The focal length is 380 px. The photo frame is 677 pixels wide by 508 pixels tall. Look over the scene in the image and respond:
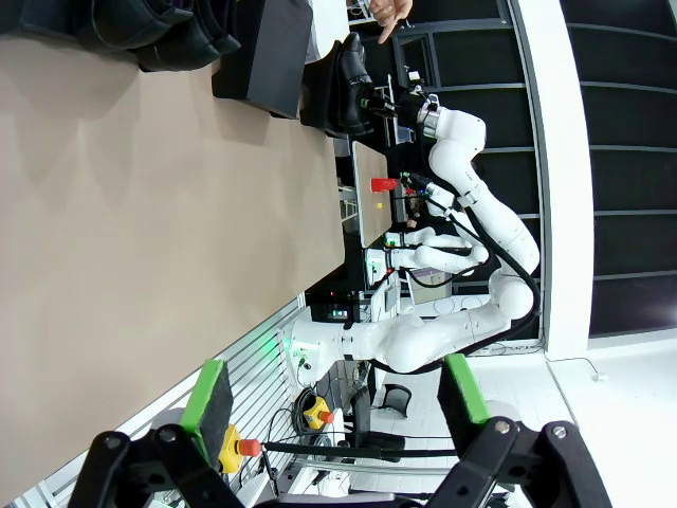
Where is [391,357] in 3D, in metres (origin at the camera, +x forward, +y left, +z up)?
(1.000, -0.145, -0.261)

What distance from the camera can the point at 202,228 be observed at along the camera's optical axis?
52.8 cm

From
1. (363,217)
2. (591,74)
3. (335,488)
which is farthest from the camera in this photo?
(591,74)

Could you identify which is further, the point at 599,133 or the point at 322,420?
the point at 599,133

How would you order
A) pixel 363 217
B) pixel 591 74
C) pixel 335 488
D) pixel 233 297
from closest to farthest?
1. pixel 233 297
2. pixel 335 488
3. pixel 363 217
4. pixel 591 74

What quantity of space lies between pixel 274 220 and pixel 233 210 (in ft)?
0.527

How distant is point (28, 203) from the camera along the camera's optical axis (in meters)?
0.254

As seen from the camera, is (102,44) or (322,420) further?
(322,420)

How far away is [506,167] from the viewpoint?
3.581m

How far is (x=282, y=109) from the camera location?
0.674m

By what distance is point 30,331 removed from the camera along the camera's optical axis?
251 millimetres

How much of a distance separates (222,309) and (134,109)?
1.040 feet

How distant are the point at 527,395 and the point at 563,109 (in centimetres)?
277.2

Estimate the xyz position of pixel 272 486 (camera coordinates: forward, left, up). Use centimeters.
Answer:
(80.4, 15.7, -54.4)

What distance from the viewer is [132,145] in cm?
39.0

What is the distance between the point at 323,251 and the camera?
3.466 feet

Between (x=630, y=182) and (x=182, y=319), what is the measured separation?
418.3cm

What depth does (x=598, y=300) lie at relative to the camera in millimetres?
3424

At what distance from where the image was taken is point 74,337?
0.300 meters

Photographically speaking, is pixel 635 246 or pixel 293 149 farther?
pixel 635 246

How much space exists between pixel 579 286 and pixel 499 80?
7.374 feet

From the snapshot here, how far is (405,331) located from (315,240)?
1.122ft

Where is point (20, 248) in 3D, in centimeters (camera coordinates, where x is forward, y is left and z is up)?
(24.7, 27.1, 1.0)
